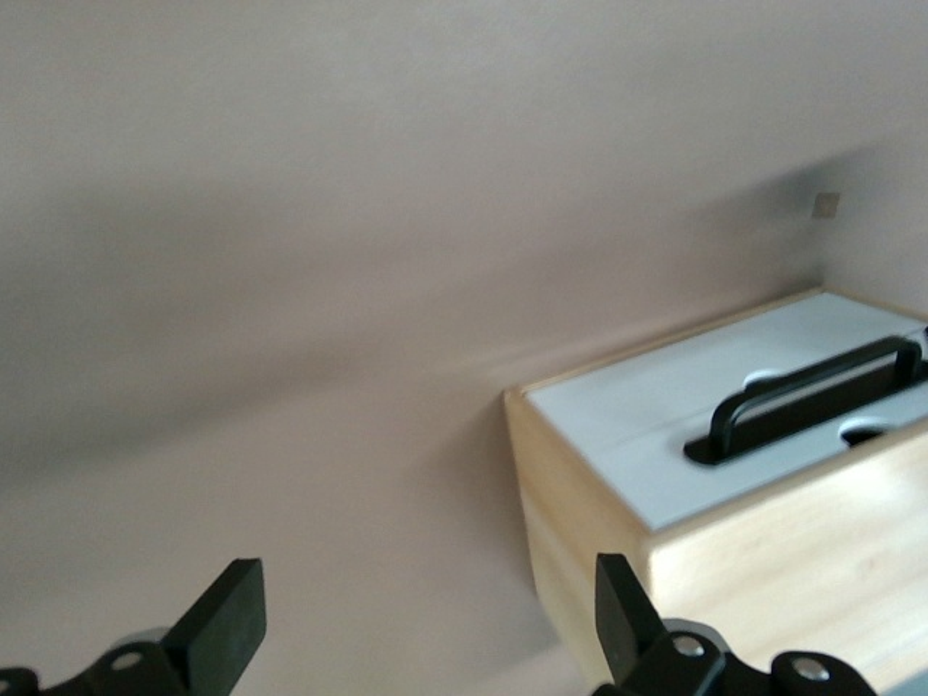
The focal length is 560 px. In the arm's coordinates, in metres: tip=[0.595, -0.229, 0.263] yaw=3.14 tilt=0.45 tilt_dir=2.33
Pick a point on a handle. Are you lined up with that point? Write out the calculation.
Handle: pixel (756, 395)
Spot straight below the gripper: (332, 301)
Offset right in the image ≈ 0.244 m
Offset up in the image ≈ -0.047 m
Image right, in the arm's axes = (cos(yaw), sin(yaw)) = (cos(3.14), sin(3.14)) = (-1.000, 0.002)
Image up, in the arm's axes = (-sin(yaw), cos(yaw)) = (-0.002, -1.000)
Move = offset right × image right + offset up × image up = 0.244 × (-1.000, 0.002) + (-0.047) × (-0.002, -1.000) = (-0.244, 0.047) m
New position = tip + move = (0.595, -0.229) + (-0.244, 0.047) = (0.351, -0.182) m
Distance to move = √((-0.244)² + 0.047²) = 0.248 m
Lined up (within 0.02 m)? 0.248 ≥ 0.02, so no
